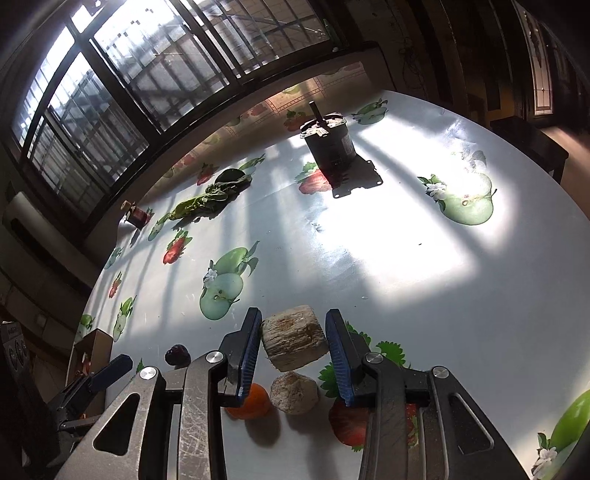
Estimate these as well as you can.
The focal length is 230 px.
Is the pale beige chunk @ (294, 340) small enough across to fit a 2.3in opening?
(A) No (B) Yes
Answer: (B) Yes
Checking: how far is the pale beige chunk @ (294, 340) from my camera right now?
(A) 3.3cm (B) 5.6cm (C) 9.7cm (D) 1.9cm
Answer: (C) 9.7cm
